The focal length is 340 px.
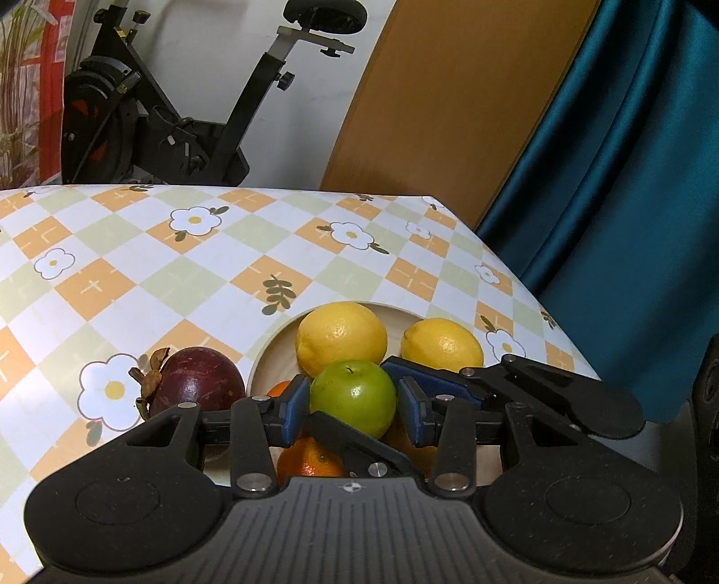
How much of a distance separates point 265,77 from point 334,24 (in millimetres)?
224

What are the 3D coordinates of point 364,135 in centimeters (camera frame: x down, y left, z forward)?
(-28.9, -1.8, 53.1)

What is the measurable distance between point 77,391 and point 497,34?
27.01 inches

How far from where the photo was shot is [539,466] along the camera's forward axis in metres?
0.059

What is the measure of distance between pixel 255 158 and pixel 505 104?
929mm

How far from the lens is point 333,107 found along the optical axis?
3.343ft

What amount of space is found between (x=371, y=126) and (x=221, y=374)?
1.659 feet

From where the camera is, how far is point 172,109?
2.428 ft

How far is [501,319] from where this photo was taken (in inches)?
15.16

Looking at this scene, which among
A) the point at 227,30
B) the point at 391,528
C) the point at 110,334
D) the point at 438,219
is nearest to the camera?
the point at 391,528

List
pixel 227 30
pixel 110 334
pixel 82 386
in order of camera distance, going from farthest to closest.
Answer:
pixel 227 30, pixel 110 334, pixel 82 386

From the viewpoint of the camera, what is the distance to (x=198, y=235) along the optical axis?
0.302m

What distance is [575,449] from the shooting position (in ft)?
0.204

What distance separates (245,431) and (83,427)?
0.153m

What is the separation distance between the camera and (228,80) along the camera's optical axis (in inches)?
36.15

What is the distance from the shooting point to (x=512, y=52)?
15.68 inches

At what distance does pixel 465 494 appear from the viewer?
5.6cm

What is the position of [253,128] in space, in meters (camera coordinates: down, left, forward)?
(-0.624, 0.359, 1.050)

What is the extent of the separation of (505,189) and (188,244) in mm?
556

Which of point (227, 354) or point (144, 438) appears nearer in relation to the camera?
point (144, 438)

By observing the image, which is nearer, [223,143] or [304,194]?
[304,194]

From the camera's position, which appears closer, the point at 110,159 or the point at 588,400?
the point at 588,400

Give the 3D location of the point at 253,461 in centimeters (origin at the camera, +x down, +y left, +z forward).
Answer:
(3.6, 2.3, 6.8)
